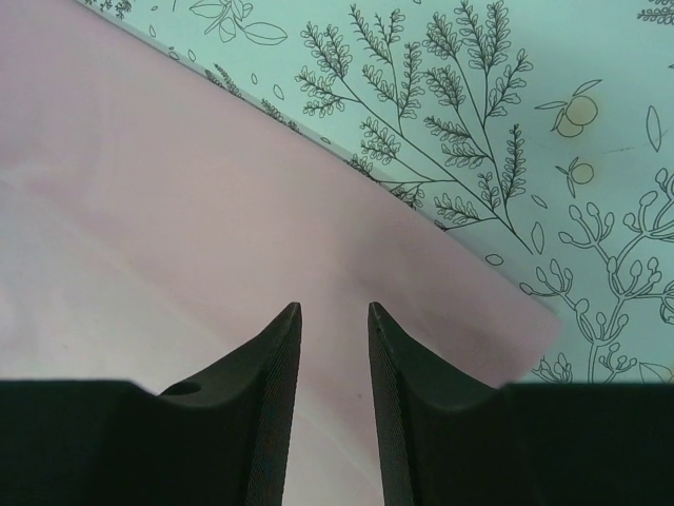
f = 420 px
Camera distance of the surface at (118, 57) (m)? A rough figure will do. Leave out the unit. 0.20
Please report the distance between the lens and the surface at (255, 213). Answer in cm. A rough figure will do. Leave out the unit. 19
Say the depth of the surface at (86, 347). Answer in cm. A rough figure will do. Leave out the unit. 27
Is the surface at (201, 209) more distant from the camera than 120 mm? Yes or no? yes
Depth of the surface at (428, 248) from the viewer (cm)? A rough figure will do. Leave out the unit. 17
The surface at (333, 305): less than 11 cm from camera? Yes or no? no
